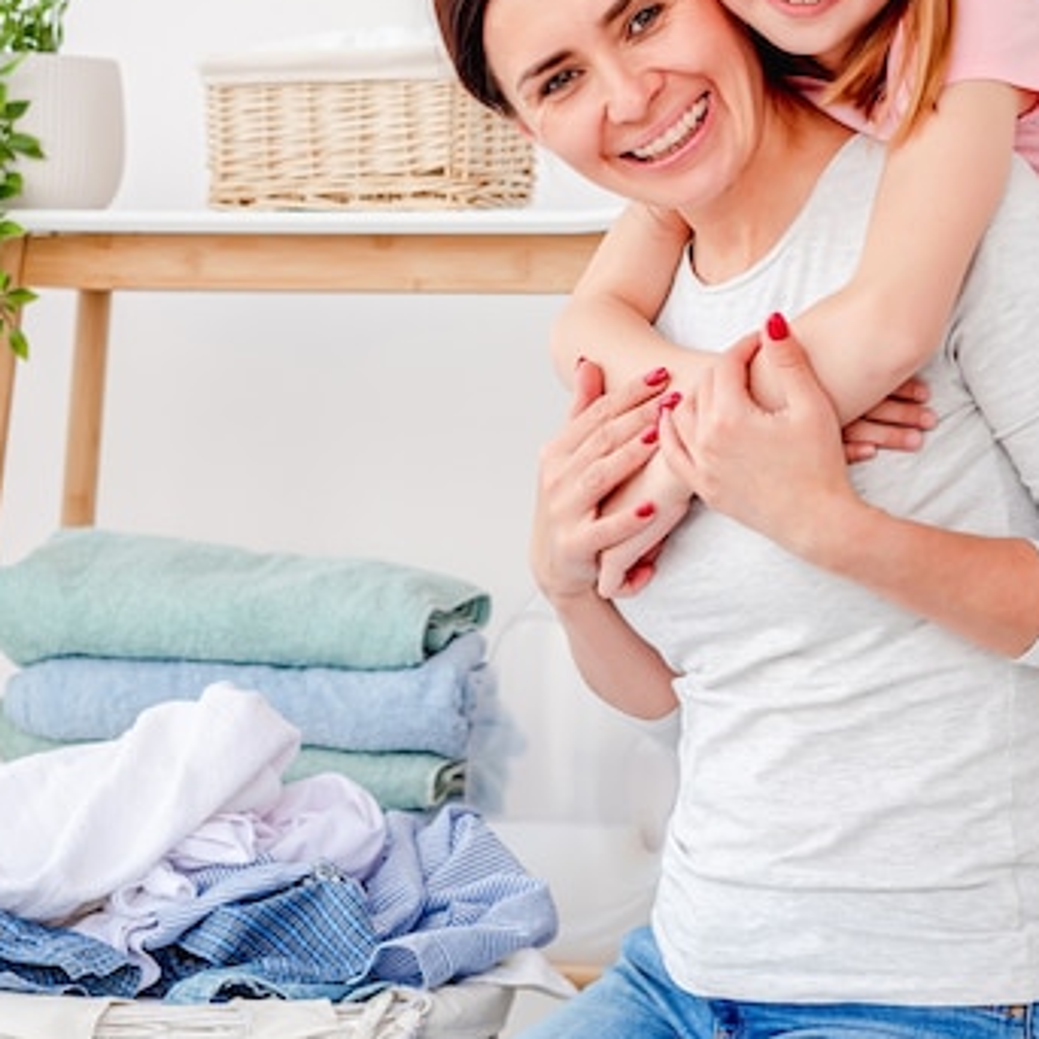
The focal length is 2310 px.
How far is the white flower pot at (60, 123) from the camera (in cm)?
223.0
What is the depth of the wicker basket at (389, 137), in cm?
208.2
